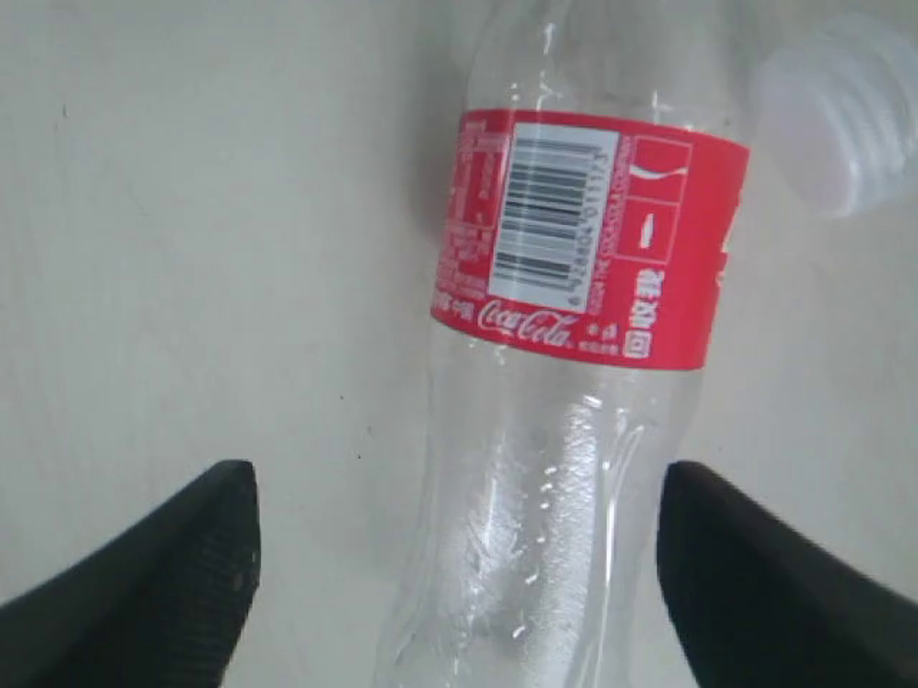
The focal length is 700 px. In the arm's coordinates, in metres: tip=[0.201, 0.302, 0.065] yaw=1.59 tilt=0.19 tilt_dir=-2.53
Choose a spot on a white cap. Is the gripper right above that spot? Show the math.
White cap: at (846, 108)
Going straight down, the gripper lands at: (489, 378)
Gap right in the picture ≈ 0.072 m
Gap up in the picture ≈ 0.072 m
Picture right, in the arm's axes = (cos(yaw), sin(yaw)) = (cos(1.59), sin(1.59)) = (-0.019, 1.000)
Picture up, in the arm's axes = (-sin(yaw), cos(yaw)) = (-1.000, -0.019)
Move = gap right * picture right + gap up * picture up = 0.072 * (-0.019, 1.000) + 0.072 * (-1.000, -0.019) = (-0.073, 0.071) m
New position = tip + move = (0.201, 0.302) + (-0.073, 0.071) = (0.128, 0.373) m
Length of the move = sqrt((-0.073)^2 + 0.071^2) = 0.102 m
Lined up (within 0.02 m)? 0.102 >= 0.02, so no
